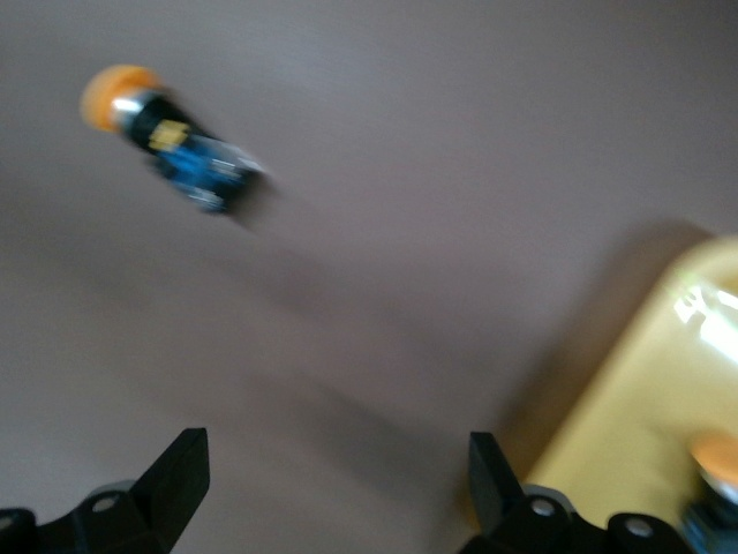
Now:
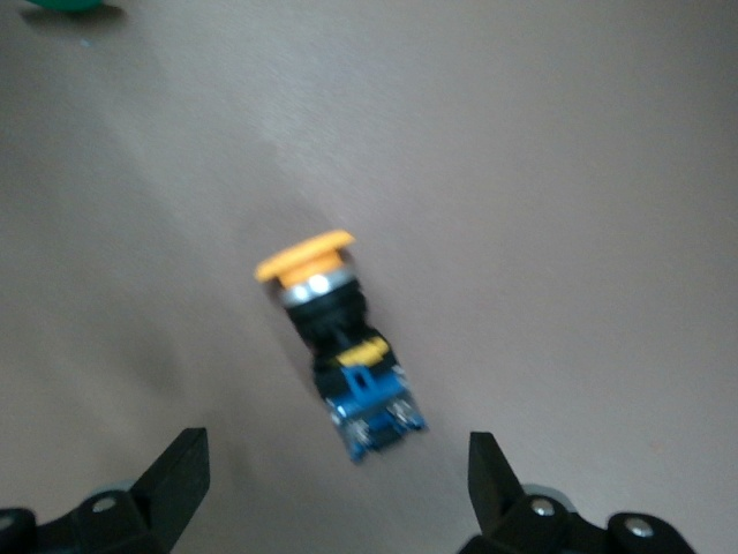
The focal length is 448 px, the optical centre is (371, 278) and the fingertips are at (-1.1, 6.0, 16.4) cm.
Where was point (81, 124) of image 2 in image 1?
out of view
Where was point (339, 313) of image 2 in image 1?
[154, 119]
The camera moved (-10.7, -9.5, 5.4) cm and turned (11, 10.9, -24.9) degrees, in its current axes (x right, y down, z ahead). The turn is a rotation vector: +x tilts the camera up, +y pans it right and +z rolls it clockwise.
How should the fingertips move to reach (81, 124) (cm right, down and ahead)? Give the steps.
Same point in image 1: out of view, so can't triangulate
Depth ≈ 17.1 cm
Right of the camera ≈ -11.2 cm
Down from the camera ≈ -6.0 cm
Offset = (right, down, depth) − fingertips = (-11.2, -6.0, 17.1) − (-1.1, 6.0, 16.4) = (-10.1, -12.0, 0.7) cm
Between the fingers? no
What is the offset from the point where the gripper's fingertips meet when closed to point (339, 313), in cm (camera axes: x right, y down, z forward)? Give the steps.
Same point in image 1: (154, 119)
Lens distortion: small
Corrected for the turn = (154, 119) rotated by (-11, -10.9, 24.9) degrees = (136, 102)
Parallax in y = 102 − 313 = -211 px
Pixels from centre = 102 − 278 = -176 px
Depth = (focal length × move down − pixels from centre × move ahead) ÷ parallax = (448 × (-9.5) − (-176) × 5.4) ÷ (-211) = (-4256 − (-950.4)) ÷ (-211) = -3305.6 ÷ (-211) = 15.7 cm
Right of the camera = (x − centre x) × depth ÷ focal length = (339 − 371) × 15.7 ÷ 448 = -1.1 cm
Down from the camera = (y − centre y) × depth ÷ focal length = (313 − 278) × 15.7 ÷ 448 = 1.2 cm
Offset = (right, down, depth) − fingertips = (-1.1, 1.2, 15.7) − (-1.1, 6.0, 16.4) = (0.0, -4.8, -0.7) cm
Between the fingers? no
